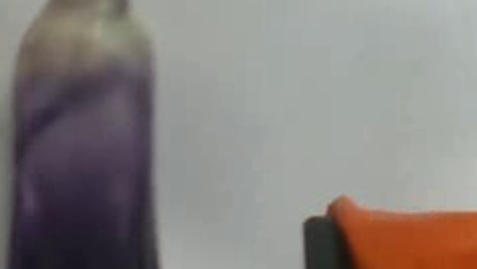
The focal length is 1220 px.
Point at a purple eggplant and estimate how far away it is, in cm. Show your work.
Location: (85, 261)
Edges: (14, 196), (152, 204)
Apparent span = sqrt((152 - 14)^2 + (204 - 196)^2) = 138 px
Physical span ≈ 2.9 cm
Depth = focal length * physical span / apparent span = 1220 * 2.9 / 138 = 25.6 cm
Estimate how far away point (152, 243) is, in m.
0.267
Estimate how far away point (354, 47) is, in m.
0.284
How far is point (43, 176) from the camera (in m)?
0.255
